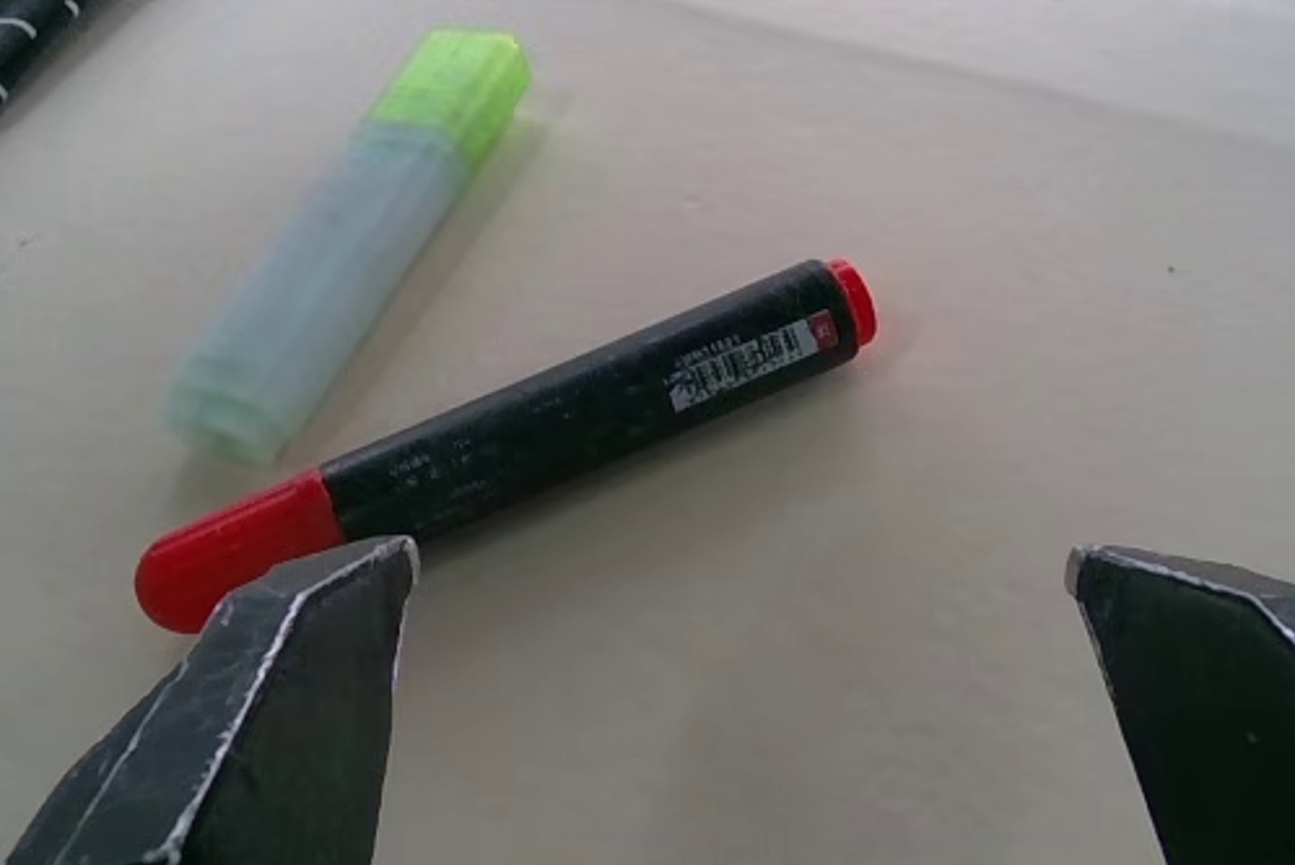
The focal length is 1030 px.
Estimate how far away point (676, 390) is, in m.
0.160
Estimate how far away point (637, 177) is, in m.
0.192
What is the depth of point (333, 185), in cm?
19.6
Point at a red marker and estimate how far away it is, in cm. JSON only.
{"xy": [512, 435], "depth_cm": 15.8}
